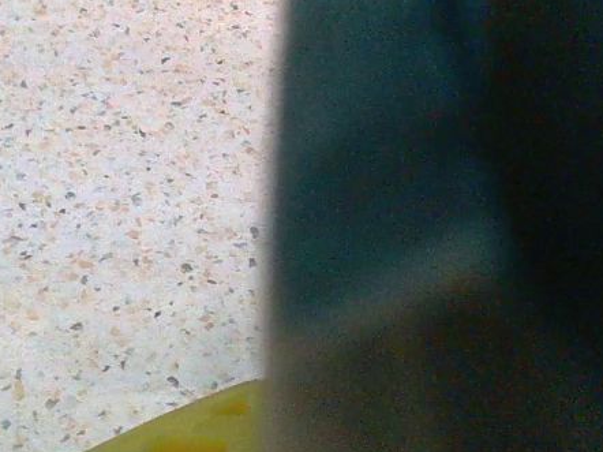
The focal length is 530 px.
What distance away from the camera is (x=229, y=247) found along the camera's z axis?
0.184 metres

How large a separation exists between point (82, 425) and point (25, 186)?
0.089 m

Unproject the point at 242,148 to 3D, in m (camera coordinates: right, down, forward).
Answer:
(-0.023, -0.030, 0.205)

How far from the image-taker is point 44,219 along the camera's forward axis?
182 millimetres

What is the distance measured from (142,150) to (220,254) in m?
0.054

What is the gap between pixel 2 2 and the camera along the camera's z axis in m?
0.232

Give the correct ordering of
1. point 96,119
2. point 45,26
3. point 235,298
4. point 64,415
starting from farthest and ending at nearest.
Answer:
point 45,26
point 96,119
point 235,298
point 64,415

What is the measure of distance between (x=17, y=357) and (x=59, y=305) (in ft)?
0.064

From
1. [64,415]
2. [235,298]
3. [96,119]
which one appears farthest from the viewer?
[96,119]

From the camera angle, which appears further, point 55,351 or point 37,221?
point 37,221

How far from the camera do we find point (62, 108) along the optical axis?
0.206m

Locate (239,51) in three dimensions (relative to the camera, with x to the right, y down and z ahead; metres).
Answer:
(-0.027, -0.077, 0.230)

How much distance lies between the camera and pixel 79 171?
193 millimetres

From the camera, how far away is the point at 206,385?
0.161 metres

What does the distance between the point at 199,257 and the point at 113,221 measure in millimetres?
34

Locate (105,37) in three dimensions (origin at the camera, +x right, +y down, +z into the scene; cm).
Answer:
(-8.6, -8.3, 22.7)

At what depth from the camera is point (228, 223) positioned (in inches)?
7.43

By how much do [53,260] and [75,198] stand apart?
0.025m

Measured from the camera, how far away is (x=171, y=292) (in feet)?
0.571

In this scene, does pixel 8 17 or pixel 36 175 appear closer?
pixel 36 175

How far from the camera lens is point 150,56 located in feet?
0.735

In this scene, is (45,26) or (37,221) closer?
(37,221)

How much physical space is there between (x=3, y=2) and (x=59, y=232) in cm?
12.8
